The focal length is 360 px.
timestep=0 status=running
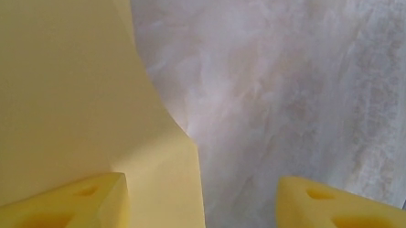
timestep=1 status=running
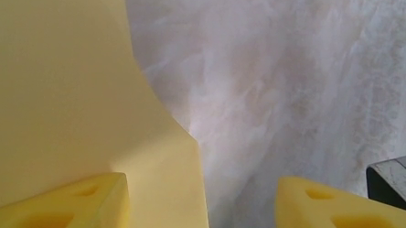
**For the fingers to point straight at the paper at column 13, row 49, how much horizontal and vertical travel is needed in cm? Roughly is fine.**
left: 4 cm, then up: 4 cm

